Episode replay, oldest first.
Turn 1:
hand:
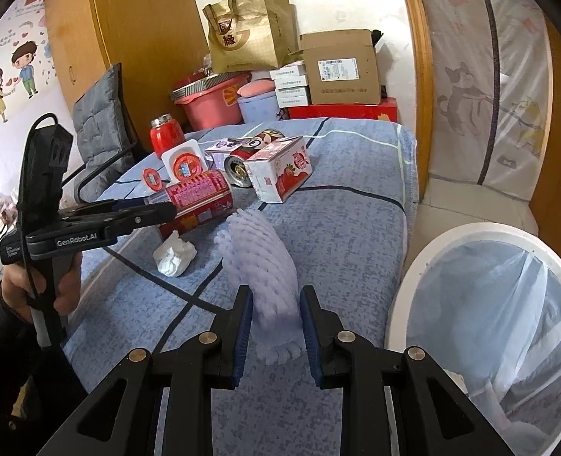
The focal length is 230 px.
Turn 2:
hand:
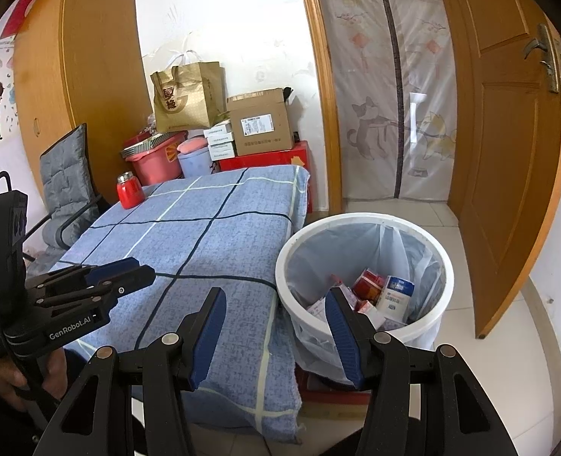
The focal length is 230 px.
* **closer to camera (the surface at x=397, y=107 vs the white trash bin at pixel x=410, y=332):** white trash bin at pixel x=410, y=332
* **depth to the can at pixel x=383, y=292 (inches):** 12.0
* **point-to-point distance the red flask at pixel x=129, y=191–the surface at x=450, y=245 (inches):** 55.2
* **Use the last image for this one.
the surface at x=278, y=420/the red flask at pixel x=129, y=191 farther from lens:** red flask at pixel x=129, y=191
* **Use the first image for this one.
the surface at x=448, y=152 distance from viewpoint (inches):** 37.7
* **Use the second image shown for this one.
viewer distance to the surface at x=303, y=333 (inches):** 9.4
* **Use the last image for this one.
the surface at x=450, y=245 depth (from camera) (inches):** 38.5
